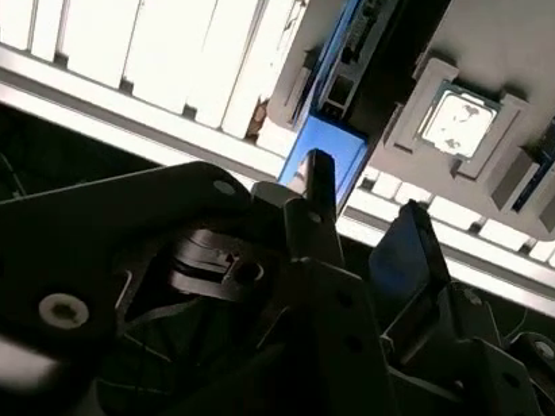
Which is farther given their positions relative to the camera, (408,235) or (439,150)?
(439,150)

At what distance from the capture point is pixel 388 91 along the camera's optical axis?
0.161 meters

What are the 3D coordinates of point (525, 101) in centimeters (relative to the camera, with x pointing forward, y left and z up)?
(29.0, -13.8, 5.9)

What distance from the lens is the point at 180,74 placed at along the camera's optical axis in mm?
326

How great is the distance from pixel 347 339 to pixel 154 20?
275mm

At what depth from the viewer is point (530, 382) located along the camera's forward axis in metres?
0.091

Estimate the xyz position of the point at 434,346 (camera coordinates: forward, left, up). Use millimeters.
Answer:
(110, -33, -29)

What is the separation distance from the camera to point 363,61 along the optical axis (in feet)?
0.518

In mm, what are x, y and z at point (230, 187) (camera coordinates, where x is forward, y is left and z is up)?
(115, 10, 4)

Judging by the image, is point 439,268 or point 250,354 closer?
point 250,354

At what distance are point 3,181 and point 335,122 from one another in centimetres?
133.6

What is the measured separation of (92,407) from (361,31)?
12.4 cm

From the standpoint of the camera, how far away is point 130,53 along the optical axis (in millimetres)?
323

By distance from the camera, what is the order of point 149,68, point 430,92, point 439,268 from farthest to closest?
1. point 149,68
2. point 430,92
3. point 439,268

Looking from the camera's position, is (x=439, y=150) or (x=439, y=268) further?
(x=439, y=150)

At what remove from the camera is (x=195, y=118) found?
339mm

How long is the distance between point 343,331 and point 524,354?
2.18 inches

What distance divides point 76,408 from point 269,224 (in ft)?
0.191

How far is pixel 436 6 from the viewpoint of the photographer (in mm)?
148

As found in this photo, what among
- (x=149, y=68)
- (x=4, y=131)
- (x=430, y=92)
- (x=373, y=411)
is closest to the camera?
(x=373, y=411)

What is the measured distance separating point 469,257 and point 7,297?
339 mm

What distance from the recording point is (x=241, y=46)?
314mm

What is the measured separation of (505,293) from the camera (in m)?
0.369
